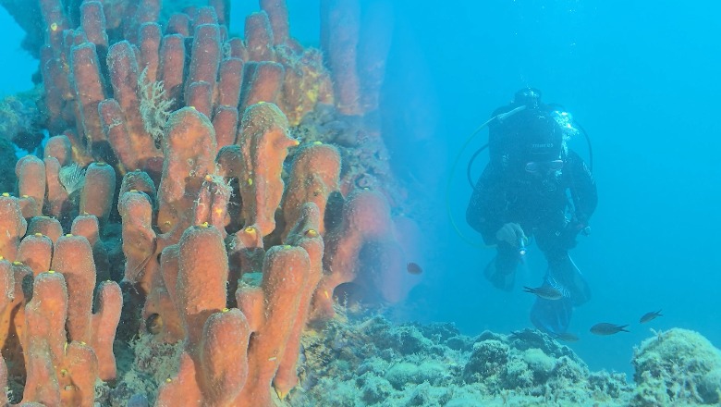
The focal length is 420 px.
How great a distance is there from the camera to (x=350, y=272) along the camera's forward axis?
3.43 m

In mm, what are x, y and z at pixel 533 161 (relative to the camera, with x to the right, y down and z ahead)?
(2982, -724, 7191)

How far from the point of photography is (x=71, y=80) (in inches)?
161

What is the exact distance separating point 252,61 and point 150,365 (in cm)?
376

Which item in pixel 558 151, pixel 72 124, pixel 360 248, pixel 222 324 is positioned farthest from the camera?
pixel 558 151

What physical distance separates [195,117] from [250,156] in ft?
1.37

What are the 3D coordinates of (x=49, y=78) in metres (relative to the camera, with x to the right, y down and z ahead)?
(-3.44, -1.39, 4.63)

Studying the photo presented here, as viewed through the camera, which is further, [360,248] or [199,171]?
[360,248]

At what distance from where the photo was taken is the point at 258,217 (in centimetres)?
245

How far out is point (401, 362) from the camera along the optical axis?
10.4ft

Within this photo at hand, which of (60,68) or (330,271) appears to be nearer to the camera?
(330,271)

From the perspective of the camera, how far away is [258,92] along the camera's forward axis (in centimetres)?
389

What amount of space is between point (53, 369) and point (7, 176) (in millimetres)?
2958

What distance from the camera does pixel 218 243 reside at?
72.4 inches

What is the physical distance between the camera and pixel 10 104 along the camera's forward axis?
4902 millimetres

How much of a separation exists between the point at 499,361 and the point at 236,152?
2.27 meters

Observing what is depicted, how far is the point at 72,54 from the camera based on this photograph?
3.65 m

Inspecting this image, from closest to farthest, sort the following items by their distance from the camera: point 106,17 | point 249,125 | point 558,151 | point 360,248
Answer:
point 249,125 → point 360,248 → point 106,17 → point 558,151

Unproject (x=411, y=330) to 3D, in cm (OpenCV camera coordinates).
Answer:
(51, 126, 414)

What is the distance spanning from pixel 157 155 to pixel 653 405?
3.70 meters

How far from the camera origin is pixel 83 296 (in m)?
2.04

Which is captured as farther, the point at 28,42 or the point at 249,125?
the point at 28,42

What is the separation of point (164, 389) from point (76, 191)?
6.75 ft
